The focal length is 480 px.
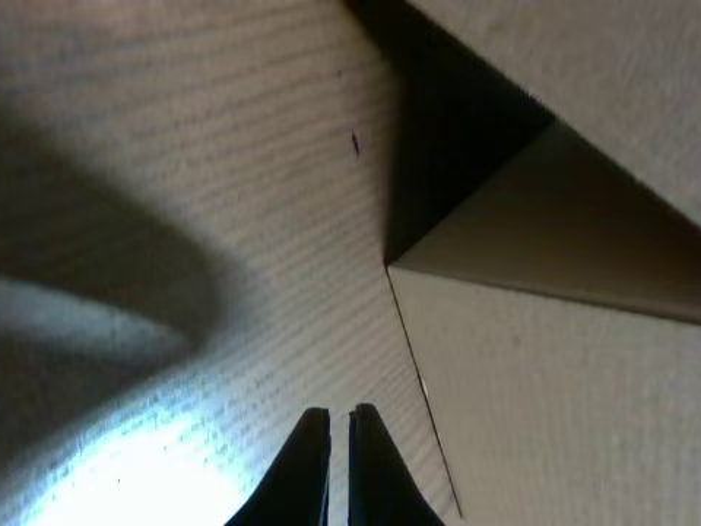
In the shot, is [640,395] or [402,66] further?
[402,66]

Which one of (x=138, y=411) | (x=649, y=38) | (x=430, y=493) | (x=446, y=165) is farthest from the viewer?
(x=430, y=493)

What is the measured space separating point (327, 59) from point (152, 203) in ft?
0.200

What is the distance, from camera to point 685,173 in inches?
3.24

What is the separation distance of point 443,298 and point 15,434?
0.353ft

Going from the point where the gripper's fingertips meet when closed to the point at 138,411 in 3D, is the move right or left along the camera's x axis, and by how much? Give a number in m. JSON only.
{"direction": "left", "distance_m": 0.041}

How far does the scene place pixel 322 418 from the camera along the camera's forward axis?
0.086 m

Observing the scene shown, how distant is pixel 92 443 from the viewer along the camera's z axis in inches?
3.67

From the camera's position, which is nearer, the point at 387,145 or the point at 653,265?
the point at 653,265

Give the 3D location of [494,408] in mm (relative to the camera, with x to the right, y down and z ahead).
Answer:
(46, 47, 153)

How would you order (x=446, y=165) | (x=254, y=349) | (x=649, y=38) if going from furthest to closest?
1. (x=446, y=165)
2. (x=254, y=349)
3. (x=649, y=38)

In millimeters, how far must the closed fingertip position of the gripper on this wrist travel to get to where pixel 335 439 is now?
54

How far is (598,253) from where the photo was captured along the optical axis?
0.117 metres

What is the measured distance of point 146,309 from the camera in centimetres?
9.8

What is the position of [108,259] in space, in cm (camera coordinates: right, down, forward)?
(-4.7, -0.1, 9.1)

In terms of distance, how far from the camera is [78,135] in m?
0.085

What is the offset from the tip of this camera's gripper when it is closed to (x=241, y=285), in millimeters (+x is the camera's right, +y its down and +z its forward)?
(-22, -28, 19)

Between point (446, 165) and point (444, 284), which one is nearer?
point (444, 284)

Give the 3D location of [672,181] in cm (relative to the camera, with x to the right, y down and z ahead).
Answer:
(5.7, -1.4, 8.4)

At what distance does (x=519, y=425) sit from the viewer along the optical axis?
15.0 centimetres

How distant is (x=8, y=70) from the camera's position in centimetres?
7.6

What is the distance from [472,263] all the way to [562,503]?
0.089 meters

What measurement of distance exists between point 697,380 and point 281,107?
0.110 meters

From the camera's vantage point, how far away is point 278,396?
127 mm

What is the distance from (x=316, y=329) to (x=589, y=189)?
9.3 centimetres

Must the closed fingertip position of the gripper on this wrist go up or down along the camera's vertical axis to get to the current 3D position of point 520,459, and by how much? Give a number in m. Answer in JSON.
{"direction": "down", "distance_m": 0.032}

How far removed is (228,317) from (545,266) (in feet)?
0.262
